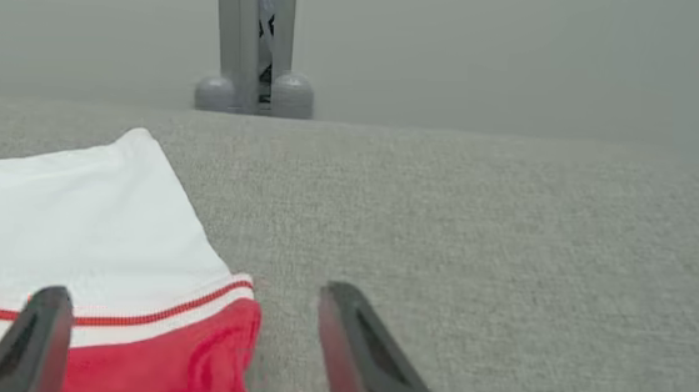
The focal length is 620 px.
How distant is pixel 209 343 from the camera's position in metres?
0.16

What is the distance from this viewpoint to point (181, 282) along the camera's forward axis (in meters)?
0.19

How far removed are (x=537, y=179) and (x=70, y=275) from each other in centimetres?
19.4

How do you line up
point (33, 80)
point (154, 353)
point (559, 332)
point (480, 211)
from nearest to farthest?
1. point (154, 353)
2. point (559, 332)
3. point (480, 211)
4. point (33, 80)

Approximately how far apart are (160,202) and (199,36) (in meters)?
0.36

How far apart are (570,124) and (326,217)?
411mm

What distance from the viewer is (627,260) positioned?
23.9 cm

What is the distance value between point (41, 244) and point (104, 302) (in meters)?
0.04

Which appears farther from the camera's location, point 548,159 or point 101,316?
point 548,159

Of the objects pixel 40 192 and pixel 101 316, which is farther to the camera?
pixel 40 192

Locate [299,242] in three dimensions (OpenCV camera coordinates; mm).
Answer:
(-18, 17, 223)

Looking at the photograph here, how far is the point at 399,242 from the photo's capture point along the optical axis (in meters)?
0.23

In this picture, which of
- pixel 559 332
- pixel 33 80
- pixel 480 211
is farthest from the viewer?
pixel 33 80

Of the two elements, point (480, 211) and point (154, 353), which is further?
point (480, 211)

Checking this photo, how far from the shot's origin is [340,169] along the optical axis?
270 mm

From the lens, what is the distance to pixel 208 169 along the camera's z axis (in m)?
0.26

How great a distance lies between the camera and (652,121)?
592 mm

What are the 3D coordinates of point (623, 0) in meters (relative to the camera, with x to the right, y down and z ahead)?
(0.198, -0.145, 0.537)

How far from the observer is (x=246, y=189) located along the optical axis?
249 millimetres

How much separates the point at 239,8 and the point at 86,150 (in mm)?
322

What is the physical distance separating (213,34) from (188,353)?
17.04 inches

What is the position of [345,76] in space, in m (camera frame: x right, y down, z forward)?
(-0.006, -0.106, 0.577)

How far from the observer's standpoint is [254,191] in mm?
248
